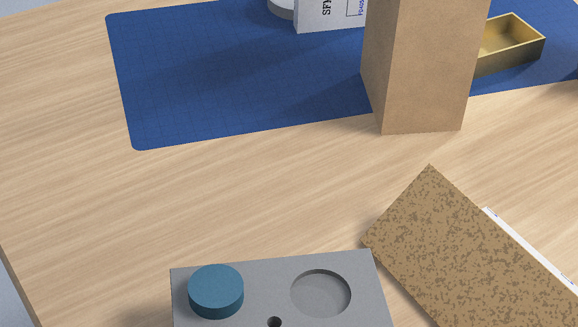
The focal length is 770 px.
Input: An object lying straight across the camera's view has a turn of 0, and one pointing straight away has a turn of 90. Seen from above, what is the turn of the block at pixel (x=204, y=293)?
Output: ~9 deg.
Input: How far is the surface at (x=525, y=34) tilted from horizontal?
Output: ~90 deg.
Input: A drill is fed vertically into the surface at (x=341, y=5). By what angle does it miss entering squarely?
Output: ~90 deg.
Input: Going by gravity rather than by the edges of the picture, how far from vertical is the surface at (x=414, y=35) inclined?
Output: ~0 deg.
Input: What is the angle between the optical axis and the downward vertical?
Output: ~47 deg.
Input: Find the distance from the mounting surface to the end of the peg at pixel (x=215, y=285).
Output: ~0.5 inches.
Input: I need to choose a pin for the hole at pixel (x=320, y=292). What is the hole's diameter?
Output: ~1.5 inches.
